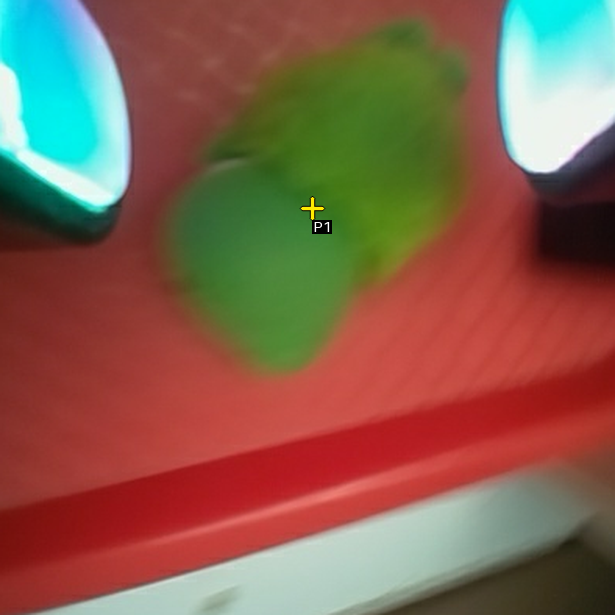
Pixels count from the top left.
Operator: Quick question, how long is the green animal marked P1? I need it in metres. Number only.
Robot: 0.082
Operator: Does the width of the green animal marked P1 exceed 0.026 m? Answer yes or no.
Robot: Yes
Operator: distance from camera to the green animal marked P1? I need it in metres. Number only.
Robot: 0.113
